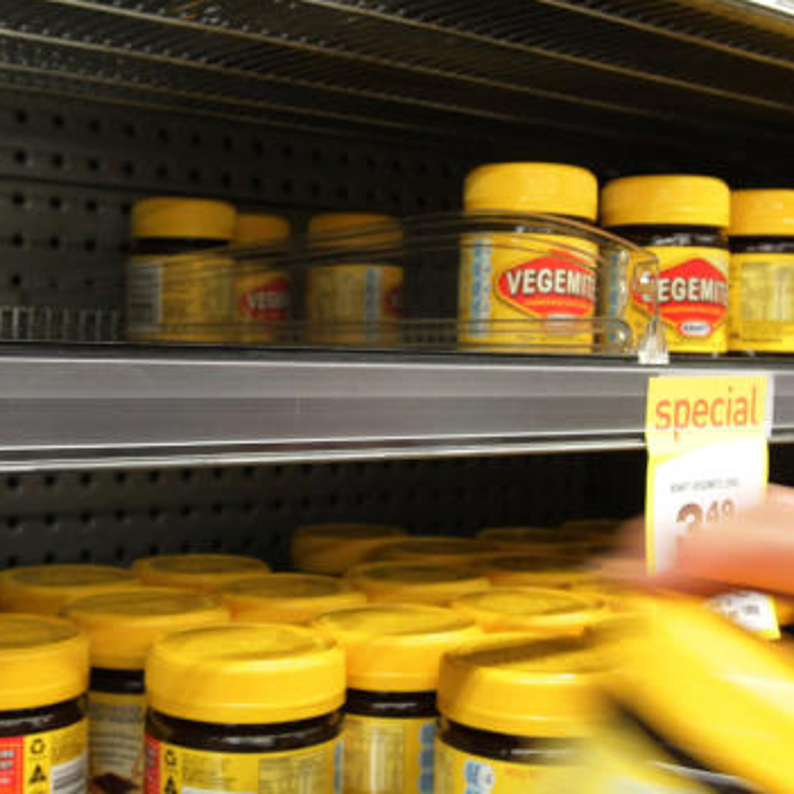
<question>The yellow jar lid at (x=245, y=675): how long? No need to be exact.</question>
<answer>7 centimeters</answer>
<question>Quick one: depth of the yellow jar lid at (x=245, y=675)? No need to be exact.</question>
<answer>53 centimeters</answer>
